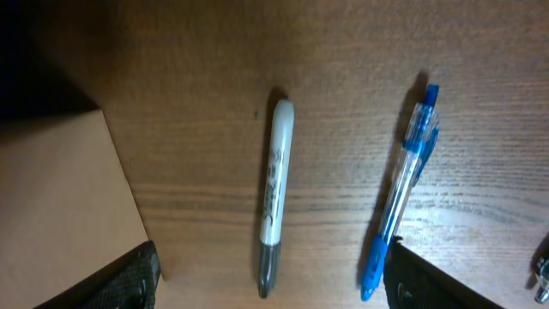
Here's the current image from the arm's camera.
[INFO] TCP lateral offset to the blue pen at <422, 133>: right: 7.5 cm
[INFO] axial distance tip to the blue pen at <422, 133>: 6.0 cm
